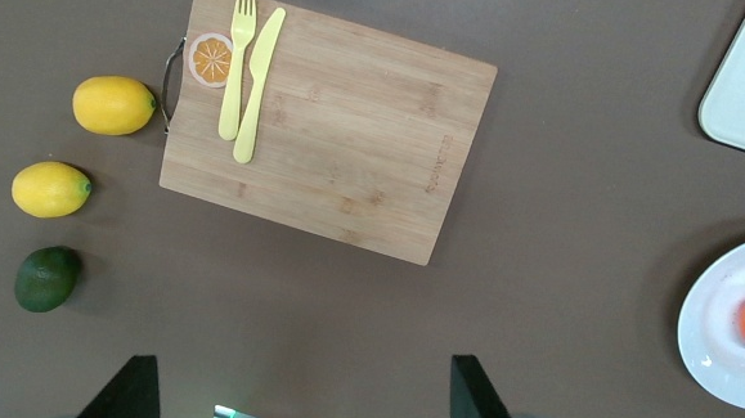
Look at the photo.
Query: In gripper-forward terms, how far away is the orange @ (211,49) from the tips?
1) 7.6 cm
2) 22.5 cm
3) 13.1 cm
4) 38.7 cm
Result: 4
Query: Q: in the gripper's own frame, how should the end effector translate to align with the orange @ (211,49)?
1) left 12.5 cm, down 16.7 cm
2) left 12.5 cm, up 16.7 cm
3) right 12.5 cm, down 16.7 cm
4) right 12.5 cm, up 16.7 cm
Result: 2
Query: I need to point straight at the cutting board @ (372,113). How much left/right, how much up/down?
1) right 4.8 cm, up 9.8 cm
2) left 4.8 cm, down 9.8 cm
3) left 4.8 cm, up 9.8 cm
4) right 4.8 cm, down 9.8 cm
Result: 1
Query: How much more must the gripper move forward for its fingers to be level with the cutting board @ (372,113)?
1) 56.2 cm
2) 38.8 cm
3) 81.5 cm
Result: 2
